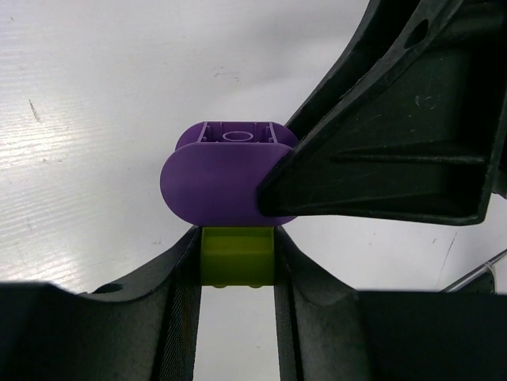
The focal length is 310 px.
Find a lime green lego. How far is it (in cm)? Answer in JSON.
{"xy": [236, 254], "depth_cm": 13.0}
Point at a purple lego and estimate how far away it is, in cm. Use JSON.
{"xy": [217, 167], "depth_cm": 12.4}
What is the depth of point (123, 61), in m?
0.27
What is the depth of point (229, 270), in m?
0.13
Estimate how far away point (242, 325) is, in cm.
35.4
